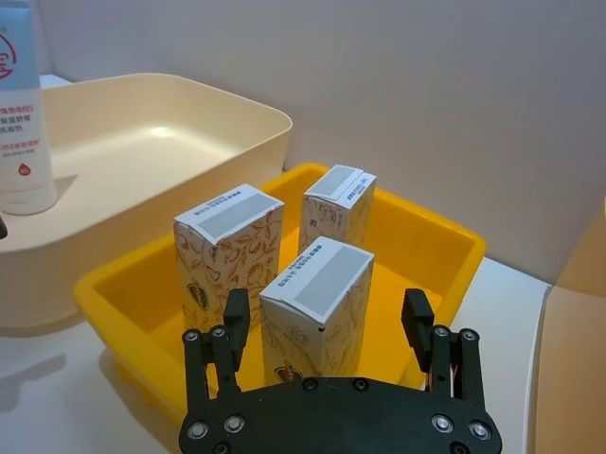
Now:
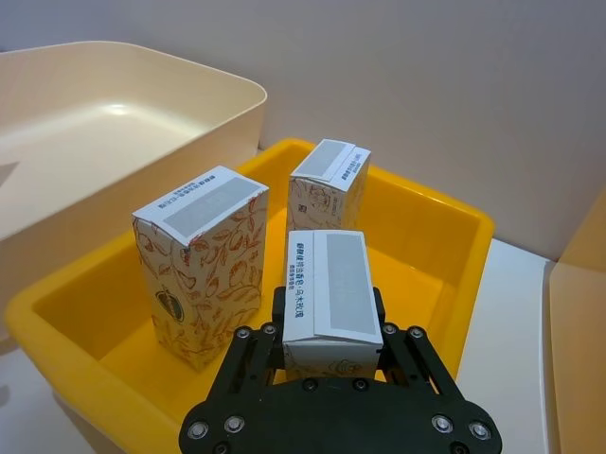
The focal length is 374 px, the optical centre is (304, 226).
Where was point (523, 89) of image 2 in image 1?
[521, 126]
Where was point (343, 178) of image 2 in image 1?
[348, 198]
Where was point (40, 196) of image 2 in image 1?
[94, 204]
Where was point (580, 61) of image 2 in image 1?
[572, 103]
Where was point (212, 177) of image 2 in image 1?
[238, 192]
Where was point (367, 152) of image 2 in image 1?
[373, 177]
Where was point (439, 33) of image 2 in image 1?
[446, 75]
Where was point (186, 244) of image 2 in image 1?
[214, 243]
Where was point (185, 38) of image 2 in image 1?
[224, 72]
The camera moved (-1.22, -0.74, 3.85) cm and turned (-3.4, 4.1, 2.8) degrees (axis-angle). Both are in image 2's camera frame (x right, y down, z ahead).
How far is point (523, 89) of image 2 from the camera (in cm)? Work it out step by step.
Match in image 1: (521, 126)
Lens distortion: small
Corrected for the turn = (521, 126) rotated by (3.4, -4.1, -2.8) degrees = (485, 96)
Shift in x = 485 - 523 = -38 px
Pixels from centre = 485 - 304 = 181 px
Depth = (focal length * move right - pixels from centre * move ahead) / shift = (374 * (-1.22) - 181 * 3.85) / (-38) = (-456.28 - 696.85) / (-38) = -1153.13 / (-38) = 30.3 cm
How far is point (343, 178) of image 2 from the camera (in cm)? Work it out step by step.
Match in image 1: (348, 198)
Lens distortion: small
Corrected for the turn = (348, 198) rotated by (3.4, -4.1, -2.8) degrees = (319, 174)
Shift in x = 319 - 343 = -24 px
Pixels from centre = 319 - 304 = 15 px
Depth = (focal length * move right - pixels from centre * move ahead) / shift = (374 * (-1.22) - 15 * 3.85) / (-24) = (-456.28 - 57.75) / (-24) = -514.03 / (-24) = 21.4 cm
